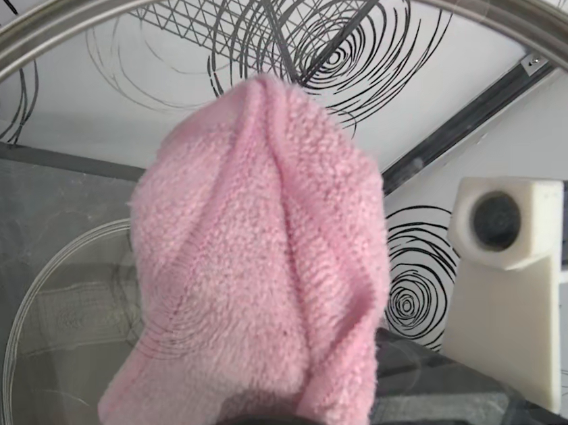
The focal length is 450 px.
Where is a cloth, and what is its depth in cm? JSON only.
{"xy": [259, 227], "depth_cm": 11.1}
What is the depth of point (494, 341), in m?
0.183
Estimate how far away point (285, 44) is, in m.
0.549
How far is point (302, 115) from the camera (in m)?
0.113
